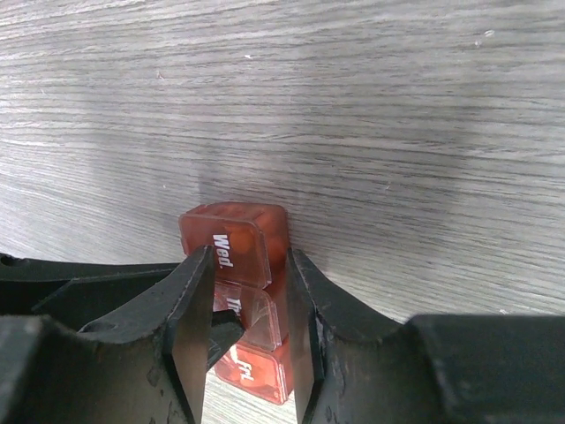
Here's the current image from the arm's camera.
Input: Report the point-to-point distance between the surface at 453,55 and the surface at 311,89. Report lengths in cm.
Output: 4.3 centimeters
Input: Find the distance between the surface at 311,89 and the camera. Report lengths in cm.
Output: 12.8 centimeters
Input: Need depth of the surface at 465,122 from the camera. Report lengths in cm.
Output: 11.0 centimeters
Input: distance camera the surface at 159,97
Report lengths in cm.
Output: 16.3 centimeters
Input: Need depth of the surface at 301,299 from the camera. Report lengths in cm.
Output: 10.7 centimeters
